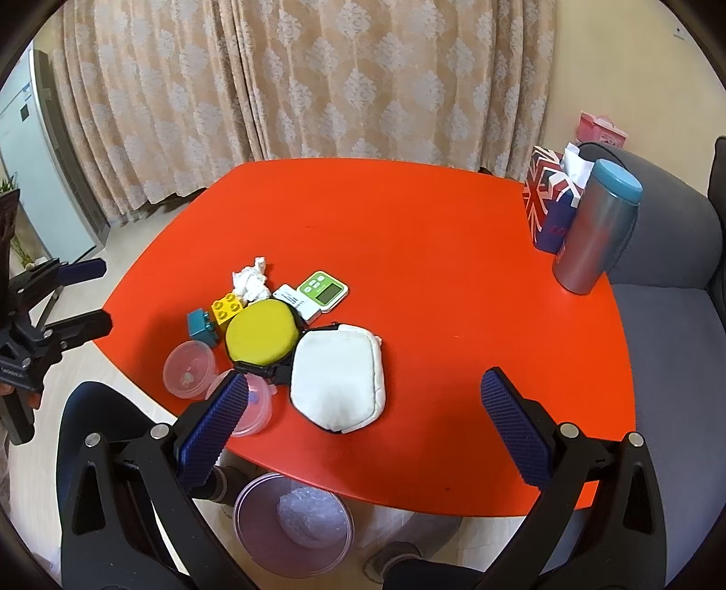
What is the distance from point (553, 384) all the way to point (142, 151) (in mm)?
1853

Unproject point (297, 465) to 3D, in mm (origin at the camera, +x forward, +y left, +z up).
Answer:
(187, 51, -135)

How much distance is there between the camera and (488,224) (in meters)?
0.362

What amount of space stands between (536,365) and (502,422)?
0.593ft

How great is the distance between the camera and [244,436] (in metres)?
0.202

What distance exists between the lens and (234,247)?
0.367 m

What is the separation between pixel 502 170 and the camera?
1.102 m

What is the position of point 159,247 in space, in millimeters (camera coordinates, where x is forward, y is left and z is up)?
(393, 361, 83)

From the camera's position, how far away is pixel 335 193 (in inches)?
17.20

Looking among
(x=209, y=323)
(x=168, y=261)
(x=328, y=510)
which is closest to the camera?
(x=209, y=323)

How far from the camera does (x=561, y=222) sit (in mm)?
277

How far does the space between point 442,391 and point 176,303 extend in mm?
329

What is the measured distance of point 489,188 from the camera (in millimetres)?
429

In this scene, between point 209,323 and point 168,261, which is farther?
point 168,261

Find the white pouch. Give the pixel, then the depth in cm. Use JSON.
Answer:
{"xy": [338, 384], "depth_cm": 19.9}

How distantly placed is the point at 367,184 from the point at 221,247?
0.848ft

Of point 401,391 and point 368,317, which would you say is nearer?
point 401,391

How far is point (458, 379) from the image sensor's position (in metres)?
0.227
